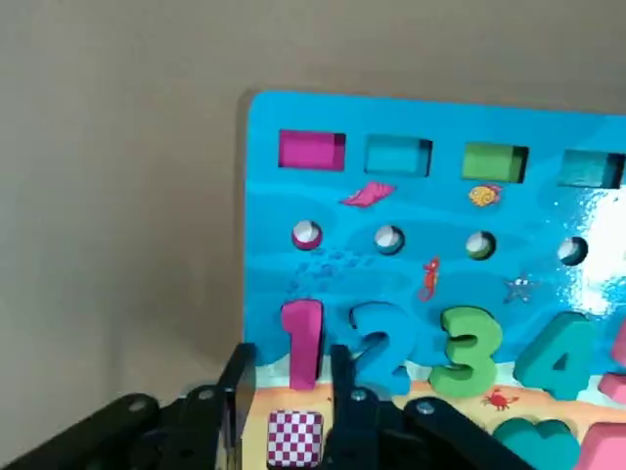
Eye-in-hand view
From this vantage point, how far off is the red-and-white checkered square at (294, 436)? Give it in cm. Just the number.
16.9
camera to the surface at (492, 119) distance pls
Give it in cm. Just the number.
13.9
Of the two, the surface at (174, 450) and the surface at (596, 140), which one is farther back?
surface at (596, 140)
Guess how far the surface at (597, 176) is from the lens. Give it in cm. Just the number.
14.6
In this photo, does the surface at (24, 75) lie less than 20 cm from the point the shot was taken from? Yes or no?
yes
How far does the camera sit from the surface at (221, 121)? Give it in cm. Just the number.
14.4
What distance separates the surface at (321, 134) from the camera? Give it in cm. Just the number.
14.1
